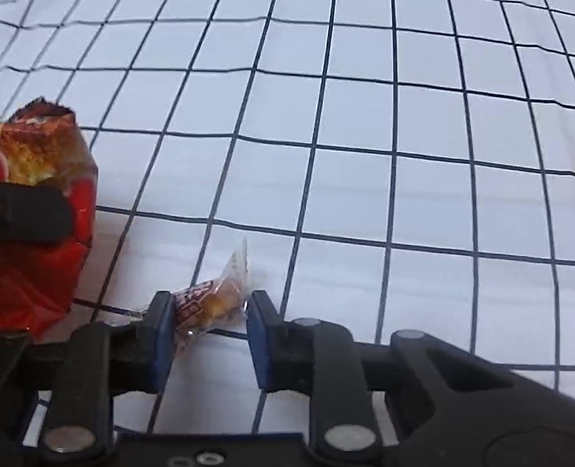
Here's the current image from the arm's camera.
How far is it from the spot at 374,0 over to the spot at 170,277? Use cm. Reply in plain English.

Going straight from the spot at 374,0 to the spot at 170,277 covers 21 cm.

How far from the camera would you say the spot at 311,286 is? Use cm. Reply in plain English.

Looking through the camera, the spot at 311,286 is about 18 cm away.

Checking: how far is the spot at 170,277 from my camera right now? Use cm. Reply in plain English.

The camera is separated from the spot at 170,277 by 19 cm.

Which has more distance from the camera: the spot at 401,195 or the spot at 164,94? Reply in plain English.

Of the two, the spot at 164,94 and the spot at 401,195, the farther is the spot at 164,94.

